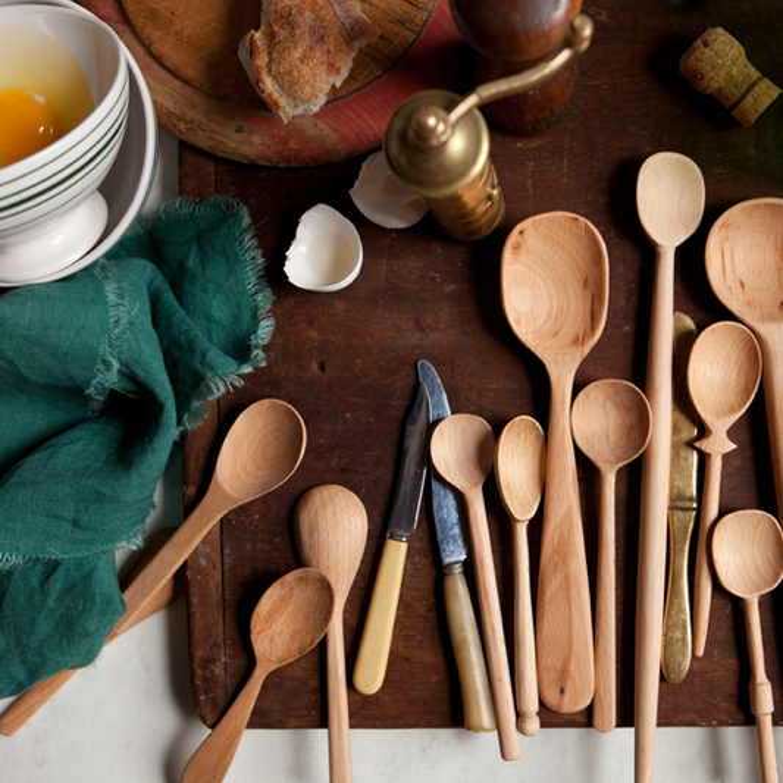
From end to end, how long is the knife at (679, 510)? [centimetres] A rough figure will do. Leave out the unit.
21
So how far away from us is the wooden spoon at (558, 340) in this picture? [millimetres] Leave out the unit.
586
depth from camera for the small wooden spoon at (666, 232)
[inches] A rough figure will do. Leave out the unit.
23
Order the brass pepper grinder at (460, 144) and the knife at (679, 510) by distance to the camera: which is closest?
brass pepper grinder
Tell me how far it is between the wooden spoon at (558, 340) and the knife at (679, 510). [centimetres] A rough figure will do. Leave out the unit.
12
